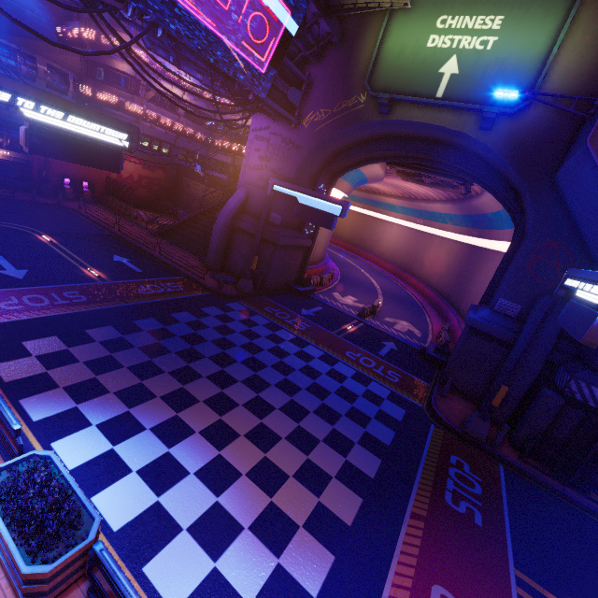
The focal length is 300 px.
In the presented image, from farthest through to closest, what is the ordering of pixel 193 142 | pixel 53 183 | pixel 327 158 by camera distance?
pixel 193 142 → pixel 53 183 → pixel 327 158

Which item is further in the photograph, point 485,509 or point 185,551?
point 485,509

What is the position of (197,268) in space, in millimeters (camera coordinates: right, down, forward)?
(-7189, -2153, 21203)

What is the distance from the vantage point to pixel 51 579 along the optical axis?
4.40 meters

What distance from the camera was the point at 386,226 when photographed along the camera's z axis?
5231 centimetres

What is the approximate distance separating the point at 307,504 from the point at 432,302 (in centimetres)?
3202

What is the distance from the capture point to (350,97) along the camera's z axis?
1684cm

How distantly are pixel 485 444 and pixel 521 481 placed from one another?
151 centimetres

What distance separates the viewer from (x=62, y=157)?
895cm

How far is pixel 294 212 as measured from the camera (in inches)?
675

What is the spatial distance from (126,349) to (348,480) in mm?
8736

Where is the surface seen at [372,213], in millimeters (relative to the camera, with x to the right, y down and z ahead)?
(13738, -16013, 56000)

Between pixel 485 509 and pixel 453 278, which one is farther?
pixel 453 278

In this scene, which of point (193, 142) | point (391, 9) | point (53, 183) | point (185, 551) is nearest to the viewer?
point (185, 551)

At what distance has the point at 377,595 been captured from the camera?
6117mm

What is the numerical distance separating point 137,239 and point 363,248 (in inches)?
1655

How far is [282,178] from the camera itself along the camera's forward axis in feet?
64.7

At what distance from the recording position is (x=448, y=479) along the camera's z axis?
32.0 ft

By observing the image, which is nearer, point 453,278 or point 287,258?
point 287,258

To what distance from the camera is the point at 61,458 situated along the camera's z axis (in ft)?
22.1

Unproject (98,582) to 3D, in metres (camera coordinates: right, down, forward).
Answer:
(-3.03, 4.28, 4.52)

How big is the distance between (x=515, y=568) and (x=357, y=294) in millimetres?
22667

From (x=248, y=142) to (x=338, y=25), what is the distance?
27.3 ft
